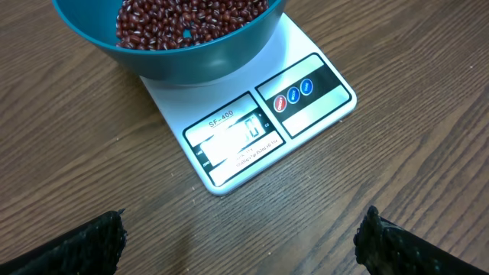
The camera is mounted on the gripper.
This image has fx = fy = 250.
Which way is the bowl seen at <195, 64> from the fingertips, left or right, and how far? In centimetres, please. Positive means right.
-2.9

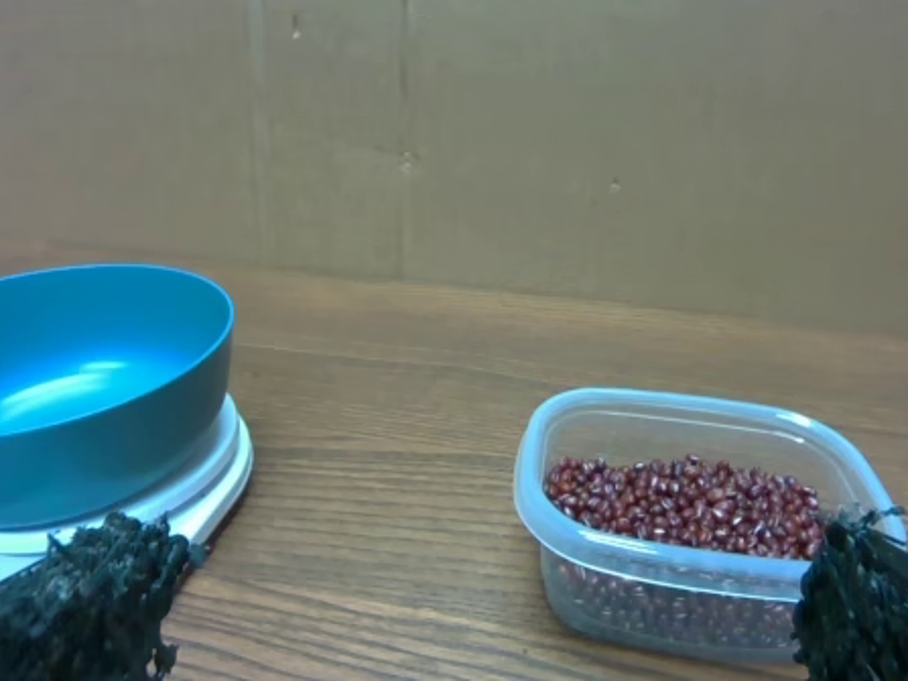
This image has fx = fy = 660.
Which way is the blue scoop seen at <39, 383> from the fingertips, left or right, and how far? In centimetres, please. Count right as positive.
-25.8

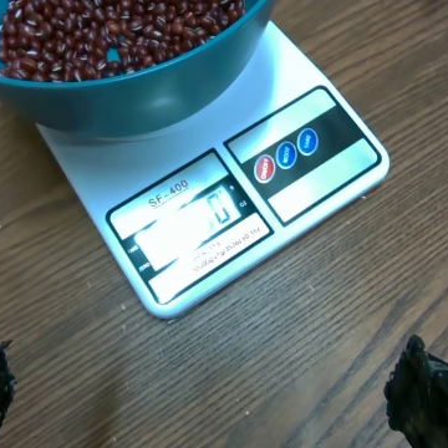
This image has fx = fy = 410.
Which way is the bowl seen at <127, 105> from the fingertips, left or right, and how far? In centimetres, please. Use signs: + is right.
-2.9

